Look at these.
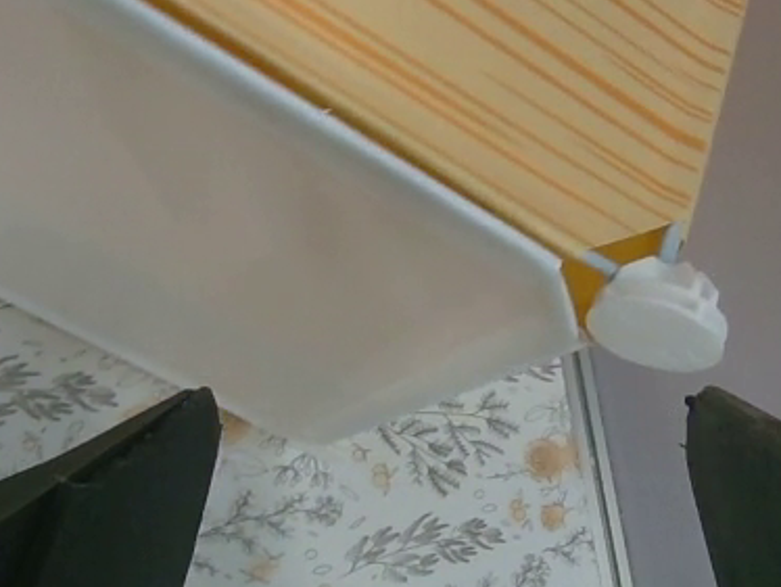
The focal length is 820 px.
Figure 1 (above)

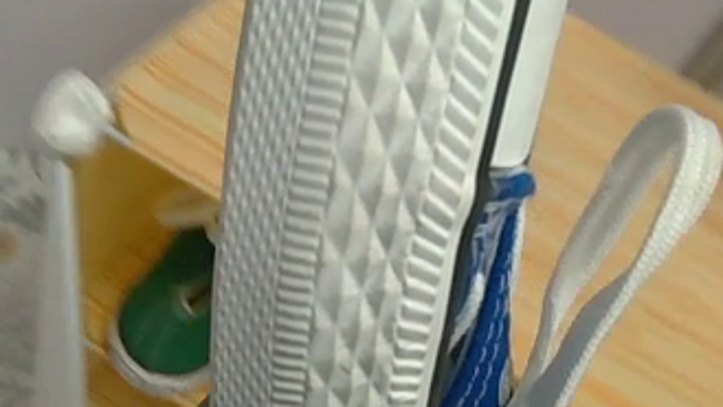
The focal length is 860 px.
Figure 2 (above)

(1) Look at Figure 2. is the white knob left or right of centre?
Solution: left
